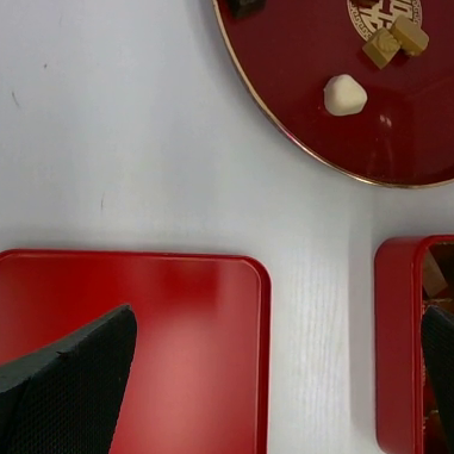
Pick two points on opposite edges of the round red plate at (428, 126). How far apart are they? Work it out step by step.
Actual size ≈ 14.7 cm
Edges: (377, 4), (377, 182)
Apparent size = 182 - 4 = 178 px
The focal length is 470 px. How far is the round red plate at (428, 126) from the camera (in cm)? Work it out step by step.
Depth = focal length × actual size / apparent size = 470 × 14.7 / 178 = 38.8 cm
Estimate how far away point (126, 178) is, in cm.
31.3
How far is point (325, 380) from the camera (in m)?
0.367
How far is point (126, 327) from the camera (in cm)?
14.1
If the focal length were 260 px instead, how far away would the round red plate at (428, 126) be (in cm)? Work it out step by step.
Depth = focal length × actual size / apparent size = 260 × 14.7 / 178 = 21.5 cm
